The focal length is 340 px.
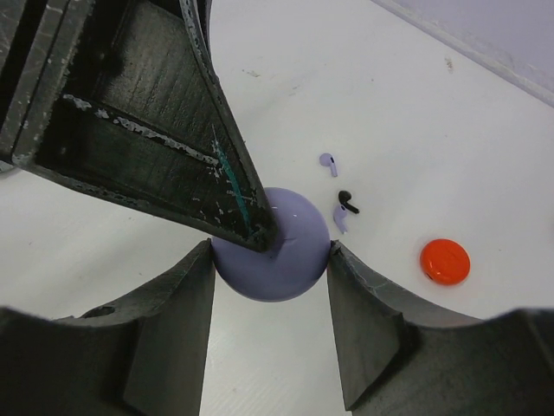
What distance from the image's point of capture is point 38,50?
0.087m

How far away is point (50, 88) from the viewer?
89mm

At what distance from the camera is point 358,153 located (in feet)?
1.399

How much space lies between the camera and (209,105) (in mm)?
108

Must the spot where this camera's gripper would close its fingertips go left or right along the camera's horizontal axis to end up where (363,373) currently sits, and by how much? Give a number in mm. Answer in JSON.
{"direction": "right", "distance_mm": 25}

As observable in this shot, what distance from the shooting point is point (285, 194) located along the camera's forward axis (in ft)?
0.437

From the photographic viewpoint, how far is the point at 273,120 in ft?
1.473

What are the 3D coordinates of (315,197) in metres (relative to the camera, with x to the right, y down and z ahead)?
(0.045, -0.014, 0.397)

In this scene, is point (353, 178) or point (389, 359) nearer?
point (389, 359)

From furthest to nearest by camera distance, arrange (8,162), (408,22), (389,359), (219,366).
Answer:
(408,22) → (219,366) → (8,162) → (389,359)

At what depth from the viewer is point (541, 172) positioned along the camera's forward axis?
41.6 centimetres

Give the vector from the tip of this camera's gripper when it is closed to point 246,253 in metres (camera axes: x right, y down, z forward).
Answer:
(-0.010, 0.000, -0.020)

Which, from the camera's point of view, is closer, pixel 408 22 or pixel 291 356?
pixel 291 356

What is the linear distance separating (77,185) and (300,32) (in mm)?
521

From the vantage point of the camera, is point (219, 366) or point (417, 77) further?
point (417, 77)

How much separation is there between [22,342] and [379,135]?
1.467ft

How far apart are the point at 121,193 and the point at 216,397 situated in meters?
0.263

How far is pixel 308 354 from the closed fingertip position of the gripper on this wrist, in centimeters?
21.1

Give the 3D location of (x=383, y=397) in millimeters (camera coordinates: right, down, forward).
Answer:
(24, 42, 75)

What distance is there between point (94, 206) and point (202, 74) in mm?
343

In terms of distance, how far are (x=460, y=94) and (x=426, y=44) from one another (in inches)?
4.33

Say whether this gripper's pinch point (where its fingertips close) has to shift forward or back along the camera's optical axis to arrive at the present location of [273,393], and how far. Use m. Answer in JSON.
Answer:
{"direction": "forward", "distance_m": 0.154}

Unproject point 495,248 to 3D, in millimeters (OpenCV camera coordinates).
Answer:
(242, 43, 370)

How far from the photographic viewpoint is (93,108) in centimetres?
10.0

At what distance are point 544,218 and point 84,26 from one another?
0.472 meters

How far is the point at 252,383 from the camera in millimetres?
307

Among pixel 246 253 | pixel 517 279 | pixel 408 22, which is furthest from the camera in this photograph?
pixel 408 22
